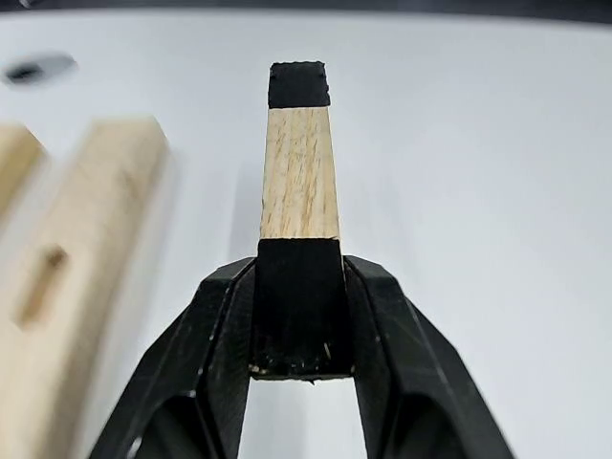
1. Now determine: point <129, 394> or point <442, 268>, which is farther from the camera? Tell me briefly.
Point <442, 268> is further away.
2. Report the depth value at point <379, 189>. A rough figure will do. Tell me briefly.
That's 228 mm.
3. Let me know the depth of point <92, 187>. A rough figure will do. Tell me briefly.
The camera is 183 mm from point <92, 187>.
